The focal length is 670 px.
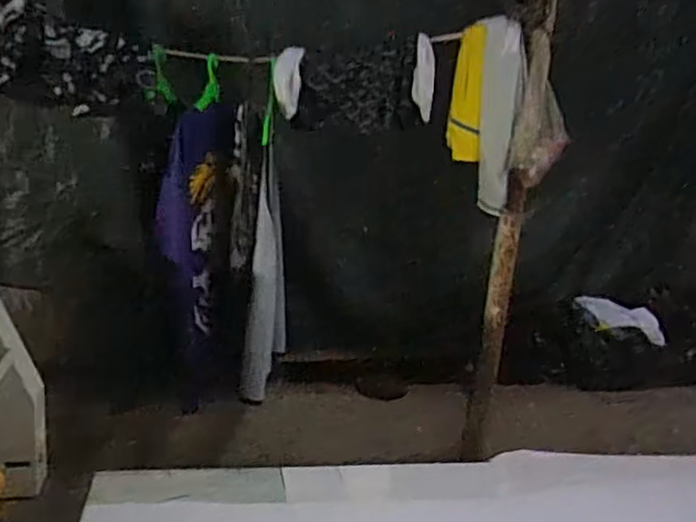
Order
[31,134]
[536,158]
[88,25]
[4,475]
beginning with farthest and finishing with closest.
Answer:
[31,134]
[536,158]
[88,25]
[4,475]

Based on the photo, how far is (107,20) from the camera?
154.0 centimetres

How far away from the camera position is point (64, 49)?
1.548 m

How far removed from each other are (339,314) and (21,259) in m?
0.966

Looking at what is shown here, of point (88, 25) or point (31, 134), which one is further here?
point (31, 134)

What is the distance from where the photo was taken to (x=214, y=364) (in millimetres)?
1673

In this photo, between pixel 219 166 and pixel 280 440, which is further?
pixel 280 440

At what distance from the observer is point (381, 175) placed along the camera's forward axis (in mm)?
1797

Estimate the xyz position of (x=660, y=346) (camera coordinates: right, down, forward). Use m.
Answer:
(1.065, 0.290, 2.286)

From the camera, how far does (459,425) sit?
1.957 metres

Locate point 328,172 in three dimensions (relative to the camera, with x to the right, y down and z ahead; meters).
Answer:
(-0.054, -0.250, 1.896)

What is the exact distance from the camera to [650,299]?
2.276m

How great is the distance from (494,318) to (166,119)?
1.022 m

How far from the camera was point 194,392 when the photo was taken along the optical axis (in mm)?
1676

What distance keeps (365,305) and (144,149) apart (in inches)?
28.89

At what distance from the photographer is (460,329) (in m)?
1.917

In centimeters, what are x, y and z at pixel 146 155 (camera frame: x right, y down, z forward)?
(-48.8, -25.7, 163.3)

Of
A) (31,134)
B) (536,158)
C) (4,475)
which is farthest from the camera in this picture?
(31,134)

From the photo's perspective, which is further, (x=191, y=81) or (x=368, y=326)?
(x=368, y=326)

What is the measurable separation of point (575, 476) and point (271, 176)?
3.070 feet

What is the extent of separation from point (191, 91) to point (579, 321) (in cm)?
148.3

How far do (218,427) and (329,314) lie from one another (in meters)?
0.497

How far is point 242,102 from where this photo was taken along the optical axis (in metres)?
1.607
